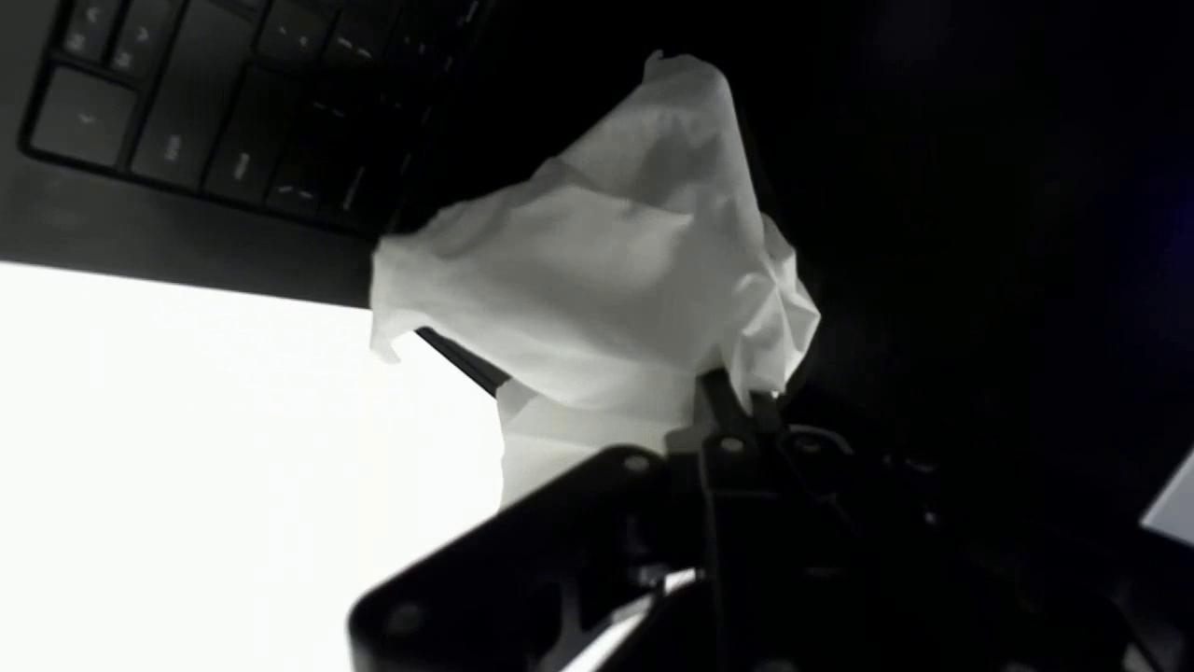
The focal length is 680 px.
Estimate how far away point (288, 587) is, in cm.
29.2
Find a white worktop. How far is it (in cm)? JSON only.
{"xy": [215, 466], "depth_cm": 23.5}
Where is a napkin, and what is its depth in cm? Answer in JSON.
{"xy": [599, 281], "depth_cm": 16.7}
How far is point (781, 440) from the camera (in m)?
0.131
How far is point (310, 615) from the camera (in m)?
0.311
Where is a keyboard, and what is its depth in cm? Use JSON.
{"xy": [215, 122], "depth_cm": 17.7}
